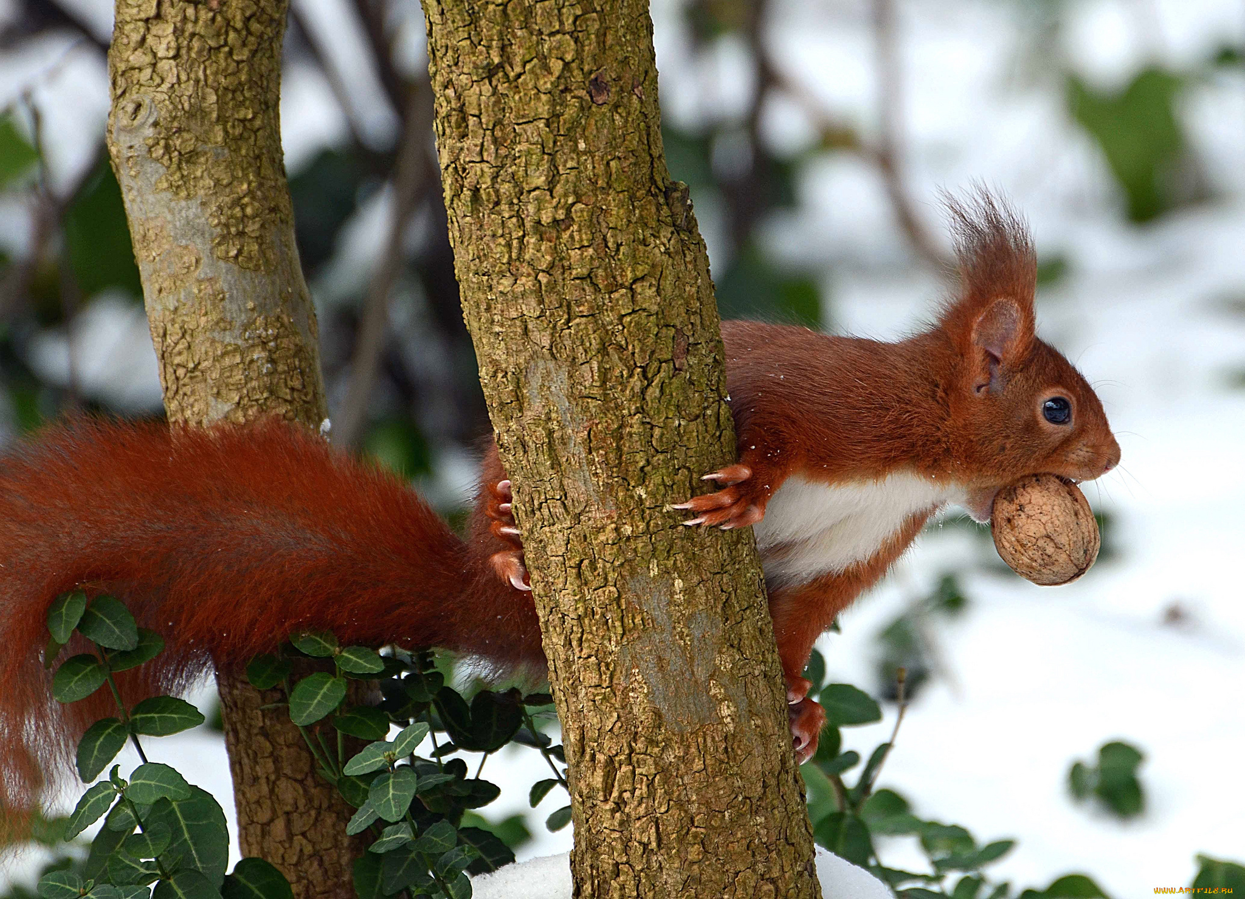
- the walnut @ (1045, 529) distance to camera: 627 mm.
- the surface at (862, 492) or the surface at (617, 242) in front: The surface at (617, 242).
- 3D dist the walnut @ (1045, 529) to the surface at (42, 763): 319 mm.
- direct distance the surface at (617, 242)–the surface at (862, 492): 167 mm.
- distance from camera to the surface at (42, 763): 582 mm.
